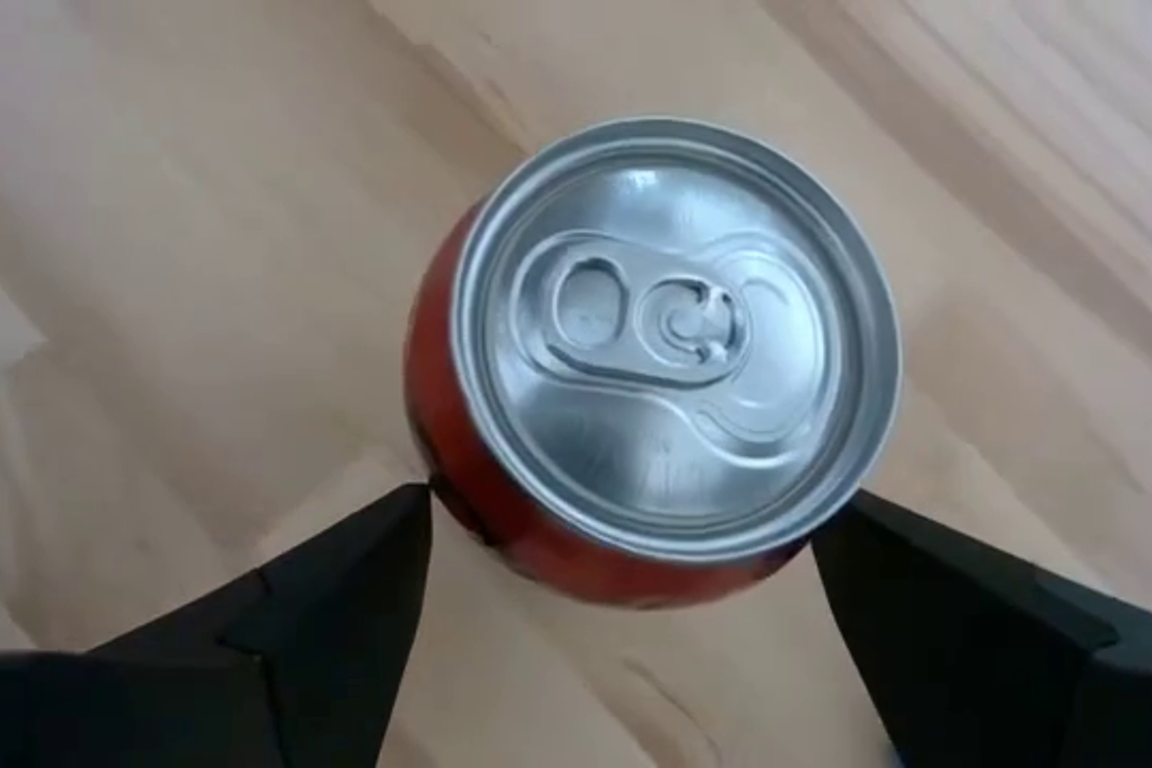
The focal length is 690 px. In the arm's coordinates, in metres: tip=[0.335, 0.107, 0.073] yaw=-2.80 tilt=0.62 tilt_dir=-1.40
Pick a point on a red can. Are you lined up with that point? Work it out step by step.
Red can: pixel (666, 329)
Where the gripper would land if it went straight down: (629, 505)
Offset right in the image ≈ -0.002 m
Offset up in the image ≈ 0.018 m
Image right, in the arm's axes = (cos(yaw), sin(yaw)) = (cos(-2.80), sin(-2.80)) = (-0.942, -0.335)
Image up, in the arm's axes = (-sin(yaw), cos(yaw)) = (0.335, -0.942)
Move = offset right × image right + offset up × image up = -0.002 × (-0.942, -0.335) + 0.018 × (0.335, -0.942) = (0.008, -0.016) m
Target = tip + move = (0.335, 0.107) + (0.008, -0.016) = (0.343, 0.091) m
Distance to move = √(0.008² + (-0.016)²) = 0.018 m
Lined up (within 0.02 m)? 0.018 < 0.02, so yes
